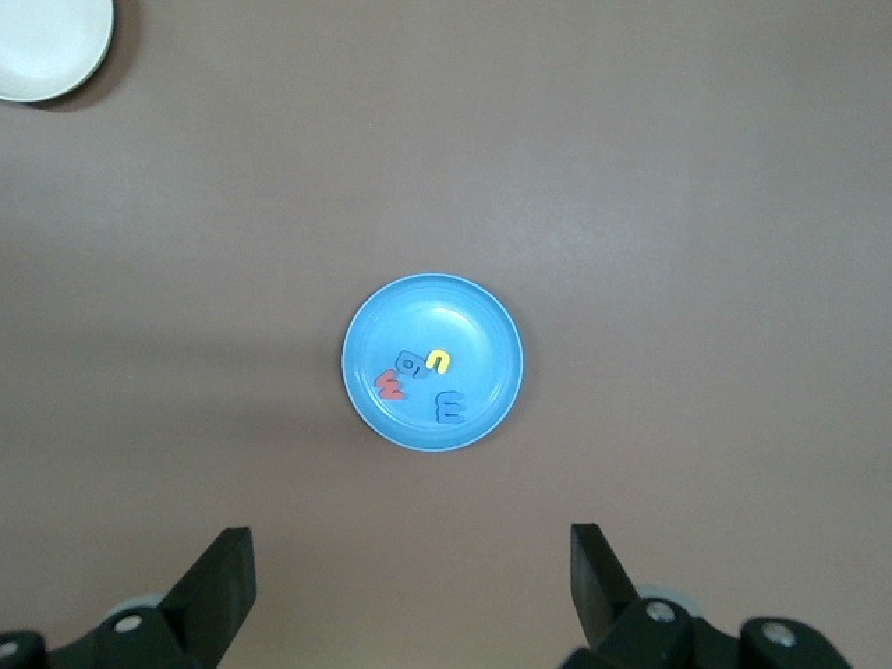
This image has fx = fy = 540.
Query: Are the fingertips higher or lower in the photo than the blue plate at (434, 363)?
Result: Lower
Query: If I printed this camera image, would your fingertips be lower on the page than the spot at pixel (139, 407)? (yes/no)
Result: Yes
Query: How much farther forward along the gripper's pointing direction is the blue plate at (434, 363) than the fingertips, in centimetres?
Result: Around 44.5 centimetres
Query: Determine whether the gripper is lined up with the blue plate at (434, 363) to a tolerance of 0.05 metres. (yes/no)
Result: Yes
